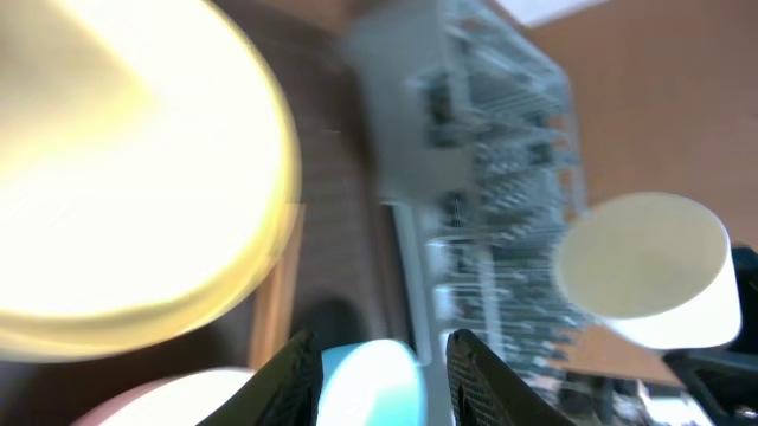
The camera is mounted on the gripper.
[INFO] the cup @ 685,301 depth along approach from the gripper tips: 67 millimeters
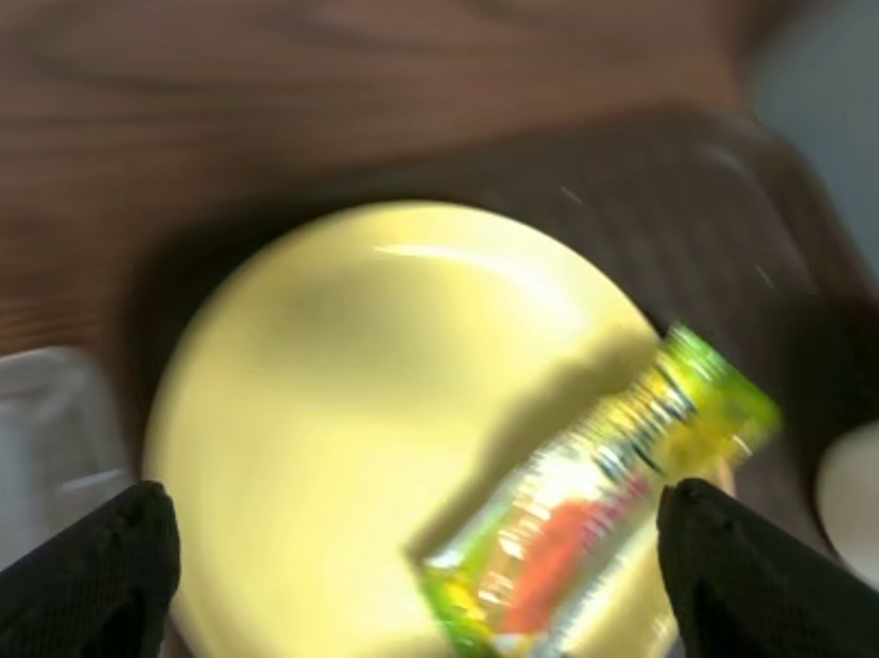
[INFO] the green-and-orange snack wrapper depth along approach from the gripper tips: 93 millimeters
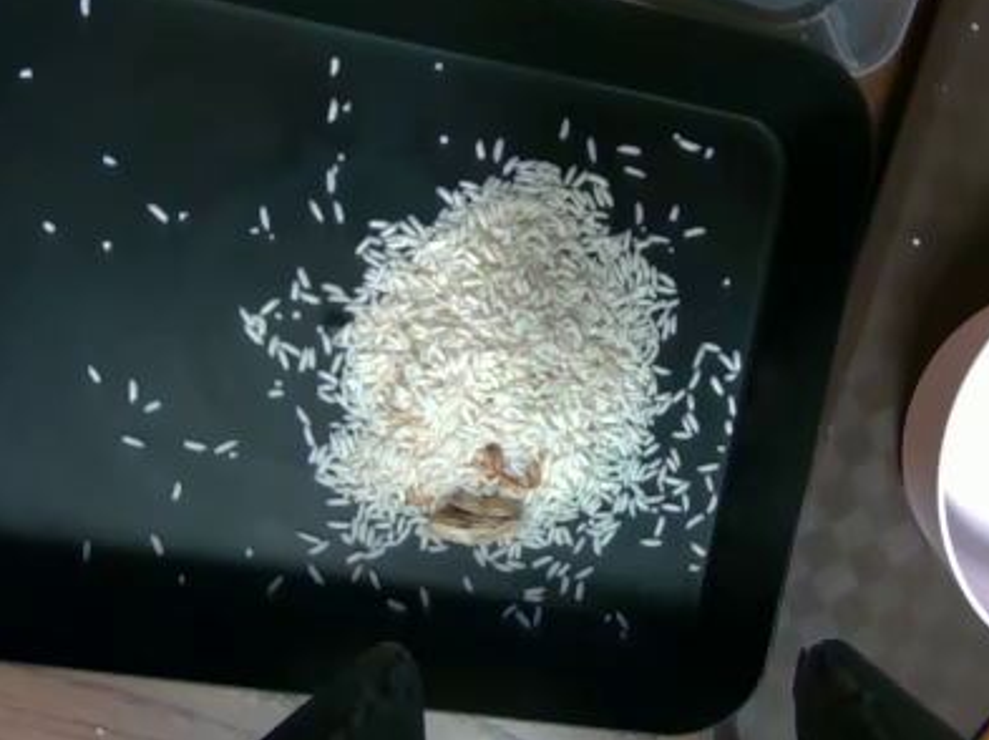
[INFO] the black tray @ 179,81 depth along approach from the gripper tips: 165 millimeters
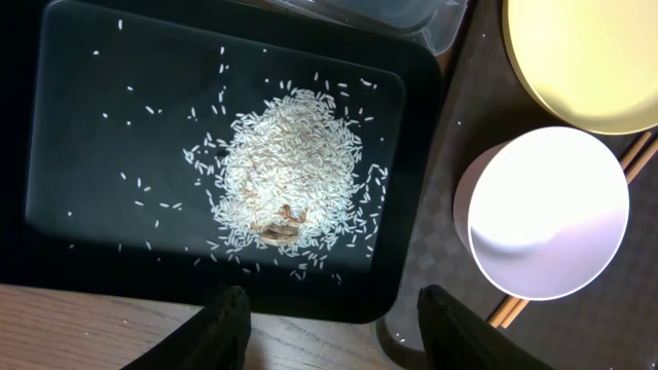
[INFO] the chopstick @ 506,318 depth along approach from the gripper tips: 131 millimeters
